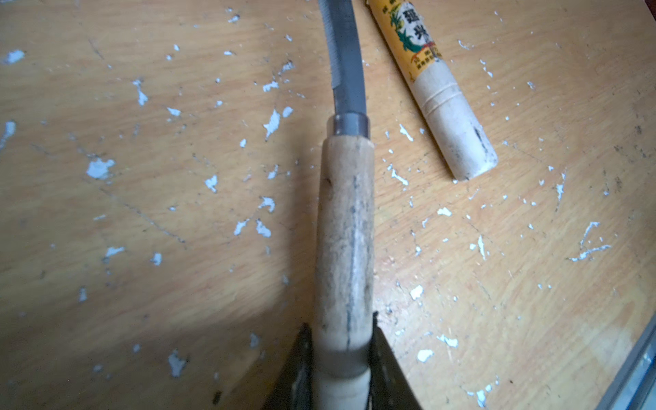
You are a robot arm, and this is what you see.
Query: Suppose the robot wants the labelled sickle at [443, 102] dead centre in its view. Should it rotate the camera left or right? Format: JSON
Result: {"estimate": "right"}
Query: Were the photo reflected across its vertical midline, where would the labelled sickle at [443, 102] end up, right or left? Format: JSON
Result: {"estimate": "left"}
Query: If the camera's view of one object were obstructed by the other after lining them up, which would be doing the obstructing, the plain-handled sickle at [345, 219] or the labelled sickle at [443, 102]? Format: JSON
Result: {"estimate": "the plain-handled sickle"}
